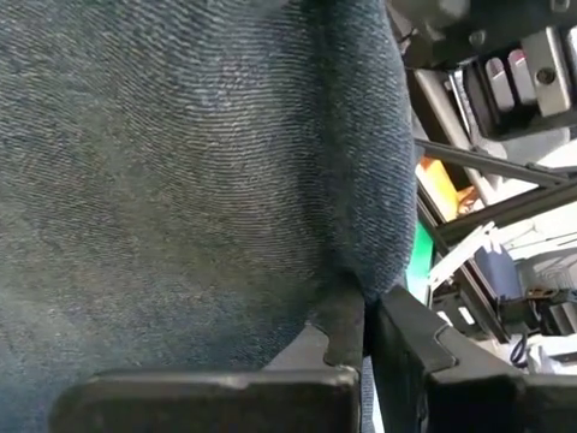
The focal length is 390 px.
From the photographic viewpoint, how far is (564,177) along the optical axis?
53.7cm

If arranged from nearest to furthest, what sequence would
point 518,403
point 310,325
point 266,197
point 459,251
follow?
point 518,403 → point 310,325 → point 266,197 → point 459,251

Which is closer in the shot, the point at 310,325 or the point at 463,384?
the point at 463,384

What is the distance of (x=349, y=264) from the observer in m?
0.100

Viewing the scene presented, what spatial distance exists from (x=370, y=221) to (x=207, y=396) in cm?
6.4

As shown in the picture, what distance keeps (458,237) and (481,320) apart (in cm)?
18.7

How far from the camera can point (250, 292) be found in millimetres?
118

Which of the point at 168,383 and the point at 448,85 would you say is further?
the point at 448,85

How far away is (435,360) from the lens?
5.7 cm

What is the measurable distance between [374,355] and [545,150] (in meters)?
1.793

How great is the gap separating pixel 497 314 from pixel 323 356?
2.667 ft

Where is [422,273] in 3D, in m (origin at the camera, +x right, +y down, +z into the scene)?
(0.216, 0.092, 0.609)

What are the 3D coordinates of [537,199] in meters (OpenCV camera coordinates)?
(0.385, -0.027, 0.570)

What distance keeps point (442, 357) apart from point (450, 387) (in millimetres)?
12

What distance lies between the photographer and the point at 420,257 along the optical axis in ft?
2.048

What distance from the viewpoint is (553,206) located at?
1.837 feet

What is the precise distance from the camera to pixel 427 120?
0.888 meters

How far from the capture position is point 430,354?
58mm

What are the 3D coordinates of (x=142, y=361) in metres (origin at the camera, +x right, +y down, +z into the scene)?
(-0.050, 0.050, 0.138)

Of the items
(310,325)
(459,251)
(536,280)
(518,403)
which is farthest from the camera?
(536,280)

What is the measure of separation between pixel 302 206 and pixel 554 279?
8.550ft

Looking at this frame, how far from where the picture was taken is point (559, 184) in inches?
21.51

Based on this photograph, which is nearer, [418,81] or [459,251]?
[459,251]
